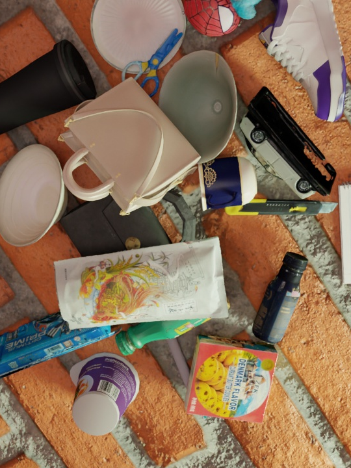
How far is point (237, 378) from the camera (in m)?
1.055
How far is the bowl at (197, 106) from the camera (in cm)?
95.7
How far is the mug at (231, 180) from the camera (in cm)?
96.8
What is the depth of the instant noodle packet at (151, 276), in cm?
96.4
